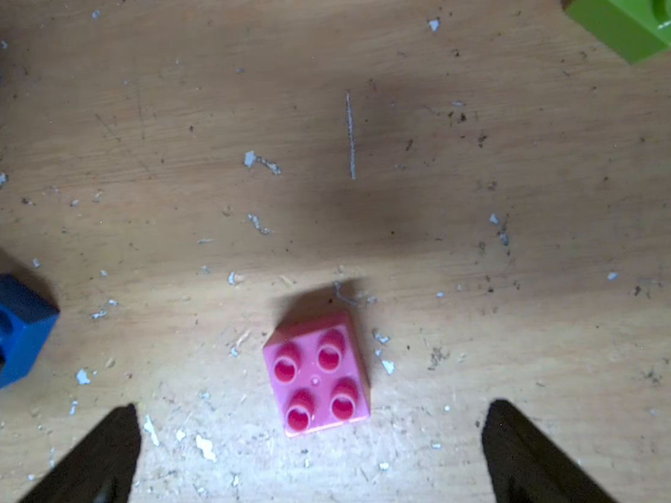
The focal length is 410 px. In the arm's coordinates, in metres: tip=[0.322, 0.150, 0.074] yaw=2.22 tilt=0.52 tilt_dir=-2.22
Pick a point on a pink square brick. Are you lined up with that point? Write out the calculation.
Pink square brick: pixel (315, 365)
Going straight down, the gripper lands at: (321, 359)
Error right in the image ≈ -0.002 m
Error up in the image ≈ -0.003 m
Image right, in the arm's axes = (cos(yaw), sin(yaw)) = (cos(2.22), sin(2.22)) = (-0.605, 0.797)
Image up, in the arm's axes = (-sin(yaw), cos(yaw)) = (-0.797, -0.605)
Move = error right × image right + error up × image up = -0.002 × (-0.605, 0.797) + (-0.003) × (-0.797, -0.605) = (0.004, 0.000) m
New position = tip + move = (0.322, 0.150) + (0.004, 0.000) = (0.326, 0.150) m
Distance to move = √(0.004² + 0.000²) = 0.004 m
Lined up (within 0.02 m)? 0.004 < 0.02, so yes
